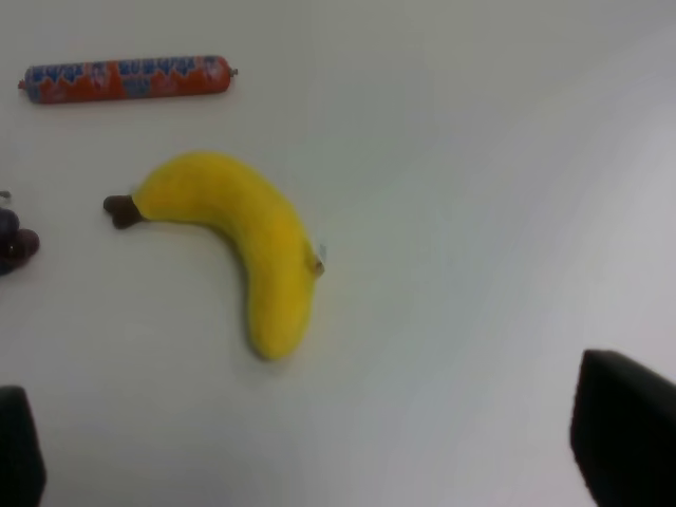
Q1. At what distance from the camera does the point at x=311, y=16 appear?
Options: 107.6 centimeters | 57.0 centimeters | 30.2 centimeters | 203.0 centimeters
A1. 57.0 centimeters

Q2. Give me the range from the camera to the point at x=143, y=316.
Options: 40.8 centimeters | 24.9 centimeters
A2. 40.8 centimeters

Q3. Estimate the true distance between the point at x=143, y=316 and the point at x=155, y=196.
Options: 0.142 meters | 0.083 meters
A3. 0.083 meters

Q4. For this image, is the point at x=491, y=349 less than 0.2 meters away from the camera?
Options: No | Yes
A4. No

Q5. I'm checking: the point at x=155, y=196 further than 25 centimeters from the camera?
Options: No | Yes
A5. Yes

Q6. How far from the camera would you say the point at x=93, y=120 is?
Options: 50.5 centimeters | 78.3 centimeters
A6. 50.5 centimeters

